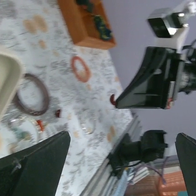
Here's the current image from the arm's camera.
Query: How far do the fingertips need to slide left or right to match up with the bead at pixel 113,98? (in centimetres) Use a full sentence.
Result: Measured sideways from the fingers, the position of the bead at pixel 113,98 is 1.4 centimetres to the left.
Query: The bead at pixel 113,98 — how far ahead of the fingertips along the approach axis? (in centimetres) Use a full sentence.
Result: The axial distance from the jaws to the bead at pixel 113,98 is 12.0 centimetres.
